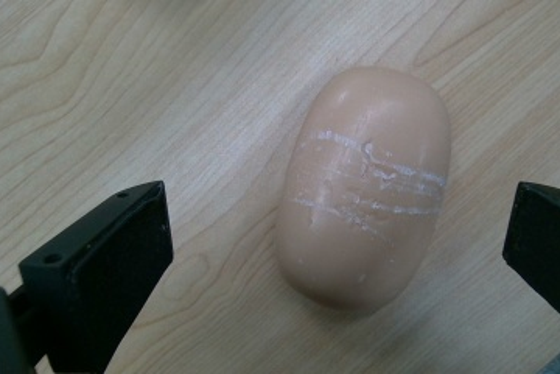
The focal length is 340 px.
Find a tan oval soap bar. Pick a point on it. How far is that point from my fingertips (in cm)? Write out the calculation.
Where the fingertips would meet: pixel (330, 209), depth ≈ 11.4 cm
Tan oval soap bar: pixel (360, 206), depth ≈ 11.6 cm
Forward = object depth - fingertip depth = 11.6 - 11.4 = 0.2 cm
Right of the fingertips ≈ 1.0 cm
Down from the fingertips ≈ -0.1 cm
Total distance = √(forward² + right² + down²) = √(0.2² + 1.0² + (-0.1)²) = 1.0 cm
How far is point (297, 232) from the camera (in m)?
0.121
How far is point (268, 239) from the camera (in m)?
0.146
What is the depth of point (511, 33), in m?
0.142
